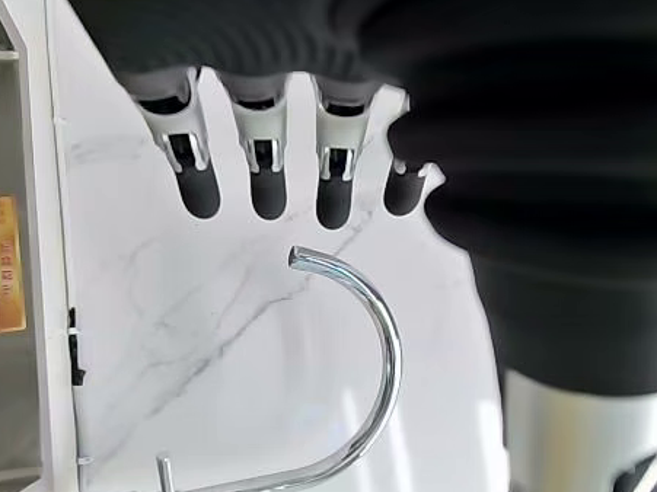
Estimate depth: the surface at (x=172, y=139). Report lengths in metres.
about 0.142m
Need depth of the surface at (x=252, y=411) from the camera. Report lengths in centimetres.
about 47.2cm
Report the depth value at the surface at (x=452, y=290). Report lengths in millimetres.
about 570mm
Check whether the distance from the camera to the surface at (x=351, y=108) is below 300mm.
yes
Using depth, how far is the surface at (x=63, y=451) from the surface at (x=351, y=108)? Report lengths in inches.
about 16.0in
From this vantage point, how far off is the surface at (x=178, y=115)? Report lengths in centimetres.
about 12.8cm
